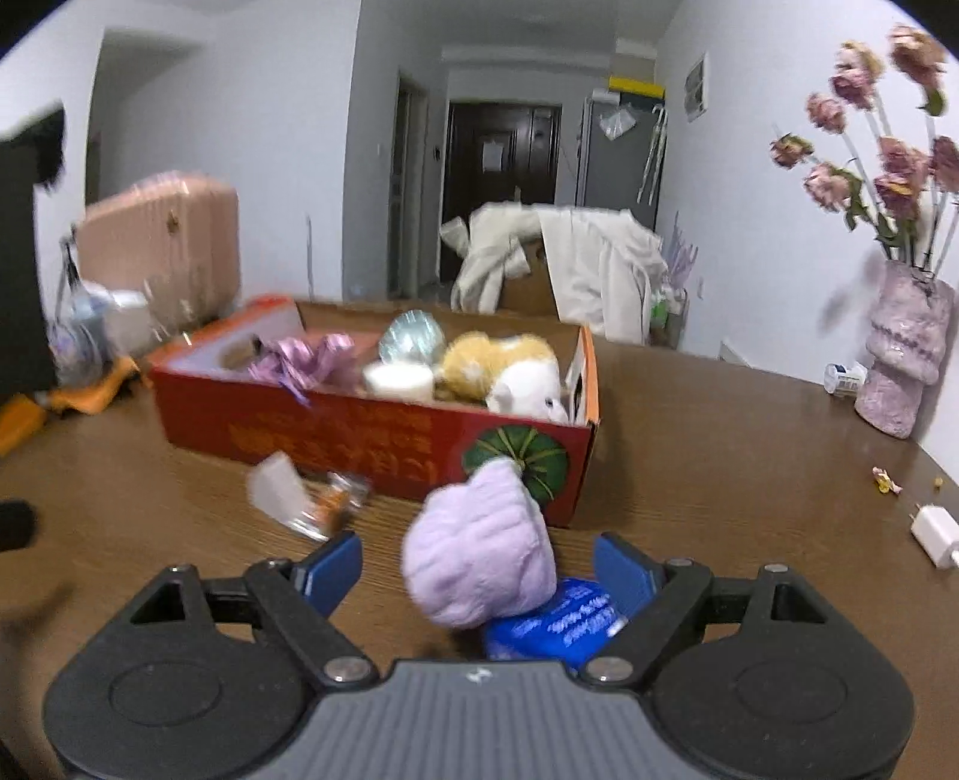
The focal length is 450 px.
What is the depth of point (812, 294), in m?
0.785
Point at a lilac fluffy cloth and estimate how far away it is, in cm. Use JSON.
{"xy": [478, 554], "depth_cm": 16.0}
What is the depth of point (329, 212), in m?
2.464
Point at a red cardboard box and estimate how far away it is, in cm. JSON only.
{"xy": [411, 448], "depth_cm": 25.1}
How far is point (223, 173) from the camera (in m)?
2.365
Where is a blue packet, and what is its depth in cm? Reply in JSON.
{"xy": [577, 621], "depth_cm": 14.8}
